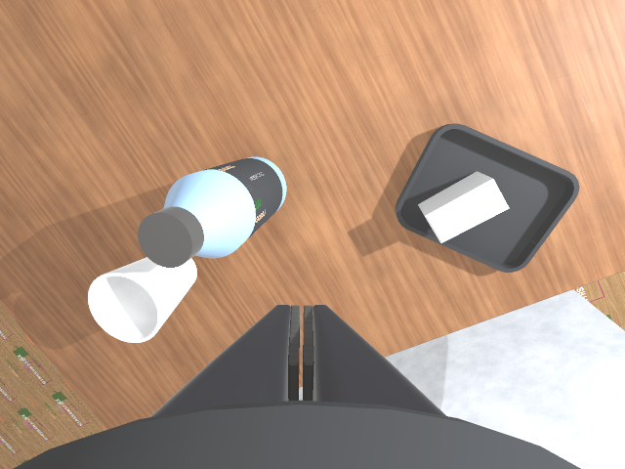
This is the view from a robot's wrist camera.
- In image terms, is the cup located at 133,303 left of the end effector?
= Yes.
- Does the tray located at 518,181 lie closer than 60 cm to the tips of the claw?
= Yes.
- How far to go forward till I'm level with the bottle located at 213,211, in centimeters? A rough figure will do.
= 11
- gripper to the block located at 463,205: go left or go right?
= right
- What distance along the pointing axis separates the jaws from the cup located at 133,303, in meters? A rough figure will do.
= 0.19
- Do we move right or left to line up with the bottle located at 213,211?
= left
